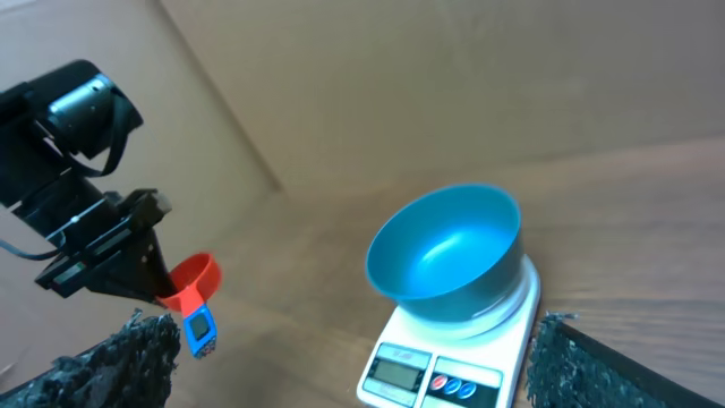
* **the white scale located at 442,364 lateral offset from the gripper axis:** Right: 79 mm.
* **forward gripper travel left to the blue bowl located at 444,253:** 307 mm.
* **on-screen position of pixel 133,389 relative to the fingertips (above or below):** Below.
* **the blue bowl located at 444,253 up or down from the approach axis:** Down.
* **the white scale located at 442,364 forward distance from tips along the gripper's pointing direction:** 185 mm.
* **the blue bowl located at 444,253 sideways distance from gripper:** Right: 100 mm.
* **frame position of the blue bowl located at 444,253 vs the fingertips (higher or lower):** Higher.
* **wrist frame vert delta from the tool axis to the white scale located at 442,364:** Down: 217 mm.
